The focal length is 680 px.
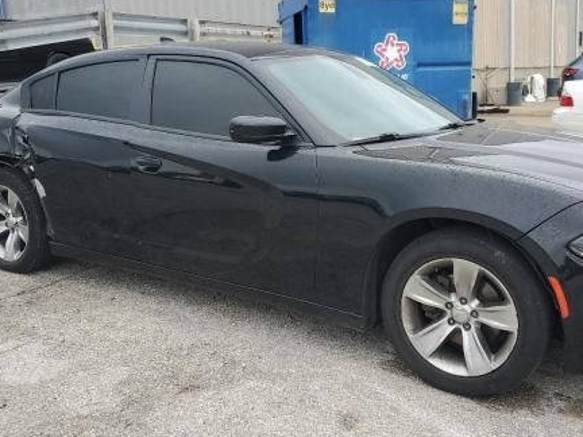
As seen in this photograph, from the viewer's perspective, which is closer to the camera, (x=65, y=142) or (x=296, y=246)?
(x=296, y=246)

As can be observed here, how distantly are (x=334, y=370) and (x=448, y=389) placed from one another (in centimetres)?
55

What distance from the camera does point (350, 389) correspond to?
292cm

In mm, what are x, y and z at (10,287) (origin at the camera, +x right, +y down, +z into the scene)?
(-1774, 438, 4391)

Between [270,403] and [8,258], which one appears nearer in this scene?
[270,403]

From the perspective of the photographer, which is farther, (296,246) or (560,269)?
(296,246)

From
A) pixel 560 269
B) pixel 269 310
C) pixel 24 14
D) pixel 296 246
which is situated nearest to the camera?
pixel 560 269

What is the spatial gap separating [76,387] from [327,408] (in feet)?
3.67

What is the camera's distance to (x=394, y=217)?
2.84m

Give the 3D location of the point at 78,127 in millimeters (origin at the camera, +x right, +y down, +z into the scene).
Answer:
(-1252, -539, 4067)

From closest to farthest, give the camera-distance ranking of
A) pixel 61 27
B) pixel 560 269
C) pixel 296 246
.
pixel 560 269 → pixel 296 246 → pixel 61 27

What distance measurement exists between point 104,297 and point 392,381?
200 centimetres

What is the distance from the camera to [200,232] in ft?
11.5

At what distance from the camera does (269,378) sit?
120 inches

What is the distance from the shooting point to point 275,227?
10.5 ft

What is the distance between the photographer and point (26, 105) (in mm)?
4511

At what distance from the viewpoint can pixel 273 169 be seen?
3.20m

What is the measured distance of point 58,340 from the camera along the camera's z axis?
356 cm

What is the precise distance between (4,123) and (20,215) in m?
0.60

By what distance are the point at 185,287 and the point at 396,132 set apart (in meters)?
1.71

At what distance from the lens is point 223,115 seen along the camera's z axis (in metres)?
3.52

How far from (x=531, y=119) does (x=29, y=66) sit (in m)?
10.8

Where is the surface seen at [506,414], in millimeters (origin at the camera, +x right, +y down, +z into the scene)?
(857, 782, 2671)
